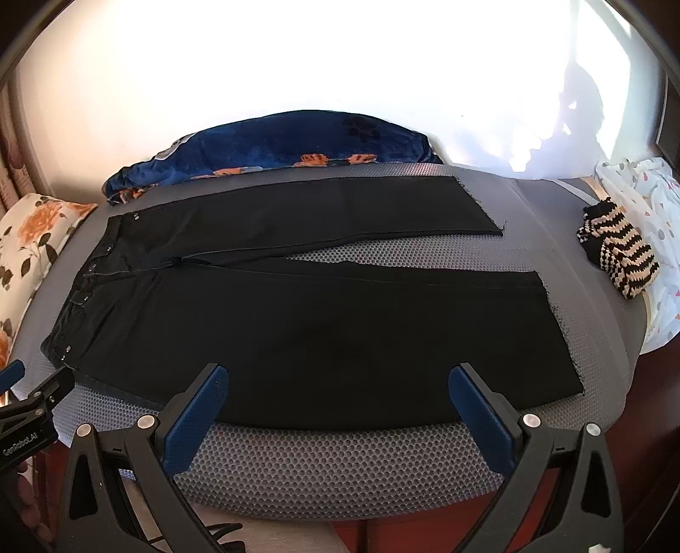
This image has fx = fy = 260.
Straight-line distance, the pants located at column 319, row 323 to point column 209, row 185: 42.5 centimeters.
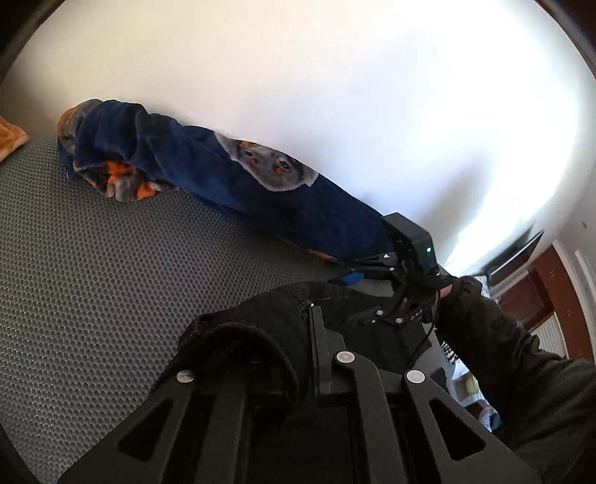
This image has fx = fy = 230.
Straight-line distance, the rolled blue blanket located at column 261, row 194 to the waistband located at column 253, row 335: 21.5 centimeters.
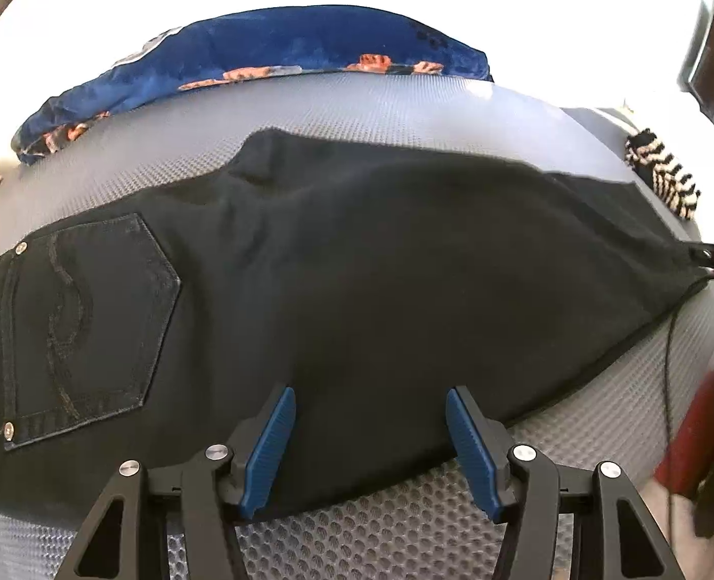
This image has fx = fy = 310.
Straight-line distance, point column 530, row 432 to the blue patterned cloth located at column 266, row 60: 48.2 centimeters.
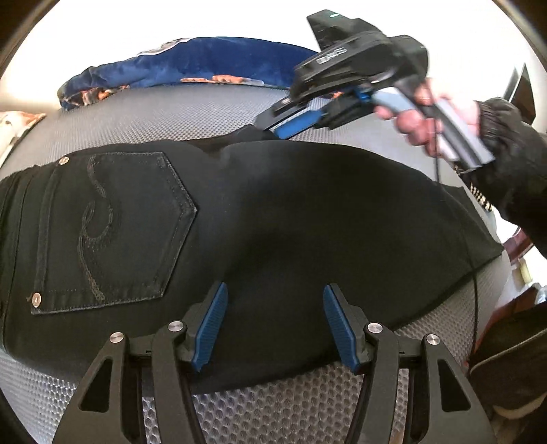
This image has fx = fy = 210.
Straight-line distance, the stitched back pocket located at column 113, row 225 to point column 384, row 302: 19.2 centimeters.
